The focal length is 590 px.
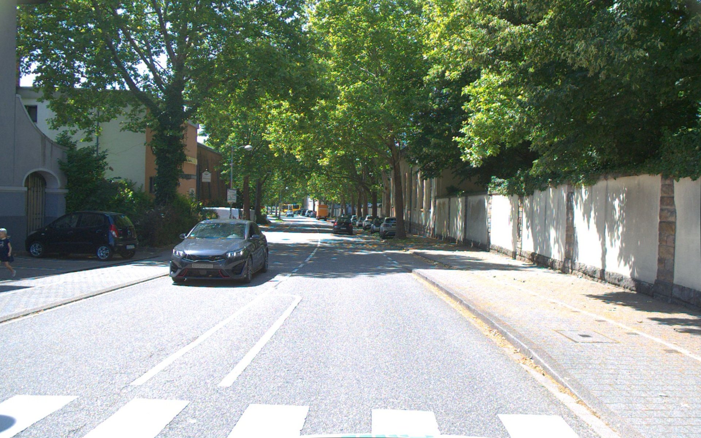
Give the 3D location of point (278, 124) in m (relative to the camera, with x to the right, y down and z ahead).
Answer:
(-4.17, -4.65, 31.50)

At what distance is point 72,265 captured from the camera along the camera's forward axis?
17711 millimetres

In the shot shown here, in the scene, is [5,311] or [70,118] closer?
[5,311]

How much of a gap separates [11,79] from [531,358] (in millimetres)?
20373

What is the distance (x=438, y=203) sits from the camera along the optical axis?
139 ft

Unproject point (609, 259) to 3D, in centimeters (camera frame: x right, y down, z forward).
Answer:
(577, 96, 1340)

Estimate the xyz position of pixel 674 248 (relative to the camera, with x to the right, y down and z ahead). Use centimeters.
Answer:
(567, 55, 1049)

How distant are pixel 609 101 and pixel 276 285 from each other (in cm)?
815

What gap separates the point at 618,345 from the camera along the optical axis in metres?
6.84

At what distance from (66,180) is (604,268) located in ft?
64.4

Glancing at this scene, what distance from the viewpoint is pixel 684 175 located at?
9.87 metres

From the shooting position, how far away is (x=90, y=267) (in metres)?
17.2

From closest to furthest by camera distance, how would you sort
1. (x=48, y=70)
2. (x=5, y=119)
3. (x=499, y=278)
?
(x=499, y=278) → (x=5, y=119) → (x=48, y=70)

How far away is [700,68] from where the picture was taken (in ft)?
32.1

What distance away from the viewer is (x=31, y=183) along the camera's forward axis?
22.1m

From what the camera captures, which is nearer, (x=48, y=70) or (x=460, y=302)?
(x=460, y=302)

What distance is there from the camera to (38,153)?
855 inches

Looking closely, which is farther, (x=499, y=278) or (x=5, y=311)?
(x=499, y=278)

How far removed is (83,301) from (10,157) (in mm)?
12622

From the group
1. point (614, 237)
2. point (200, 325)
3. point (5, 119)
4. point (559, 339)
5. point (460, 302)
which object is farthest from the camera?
point (5, 119)

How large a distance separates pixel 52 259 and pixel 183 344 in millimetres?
14931

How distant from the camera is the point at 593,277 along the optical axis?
14370 mm

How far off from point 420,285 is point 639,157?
5537 mm
